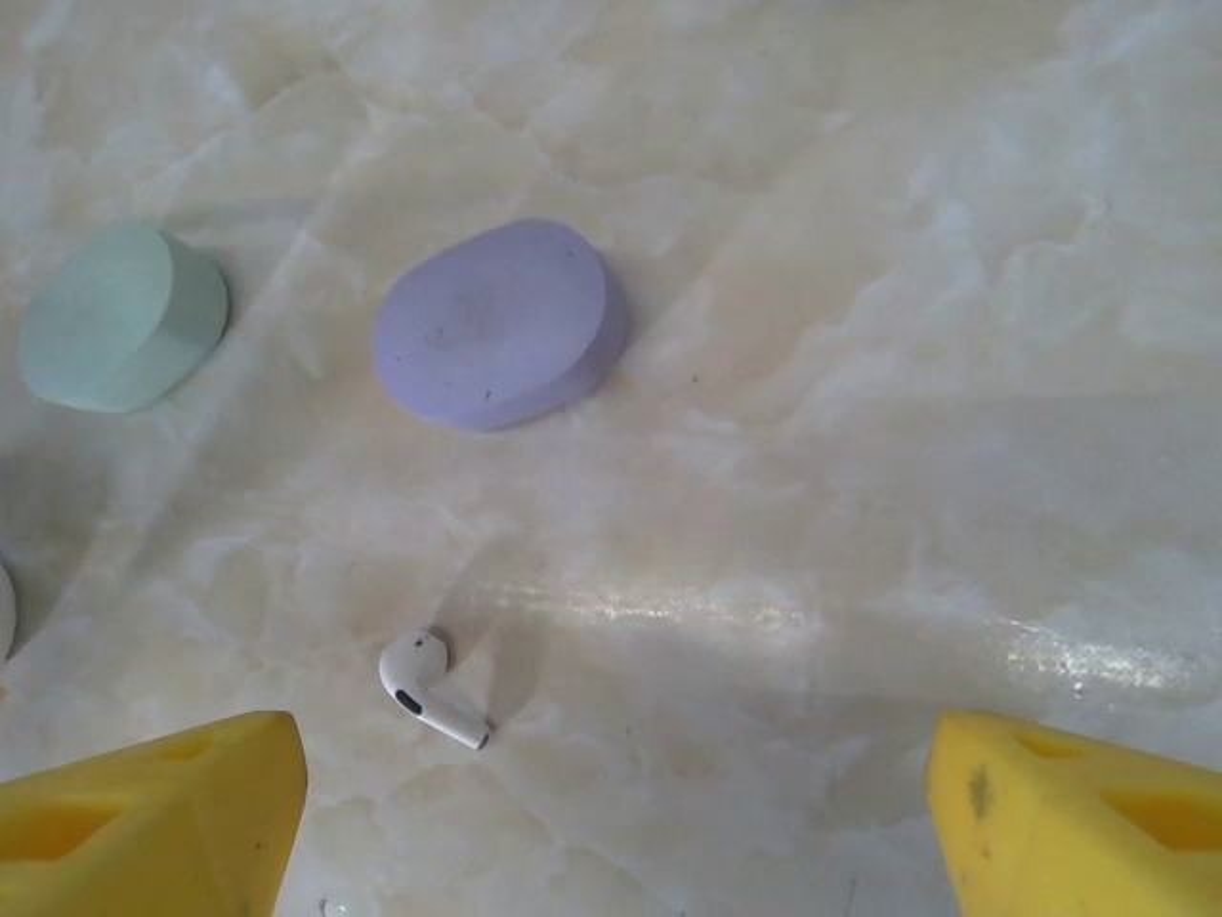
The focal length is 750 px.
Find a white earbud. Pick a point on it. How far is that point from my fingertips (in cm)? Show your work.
Where the fingertips would meet: pixel (616, 750), depth: about 9.3 cm
White earbud: pixel (430, 688), depth: about 18.4 cm
Forward = object depth - fingertip depth = 18.4 - 9.3 = 9.1 cm
Right of the fingertips: about -4.5 cm
Down from the fingertips: about 1.9 cm
Straight-line distance = sqrt(forward^2 + right^2 + down^2) = sqrt(9.1^2 + (-4.5)^2 + 1.9^2) = 10.3 cm
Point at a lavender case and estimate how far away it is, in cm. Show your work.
Location: (501, 321)
Edge pixels: (380, 381), (615, 280)
Apparent size = sqrt((615 - 380)^2 + (381 - 280)^2) = 256 px
Real size: about 5.9 cm
Distance from the camera = focal length * real size / apparent size = 750 * 5.9 / 256 = 17.3 cm
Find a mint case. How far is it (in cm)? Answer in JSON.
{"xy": [125, 314], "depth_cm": 20.0}
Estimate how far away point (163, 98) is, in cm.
24.1
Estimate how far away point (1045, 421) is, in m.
0.155
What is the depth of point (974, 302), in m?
0.162
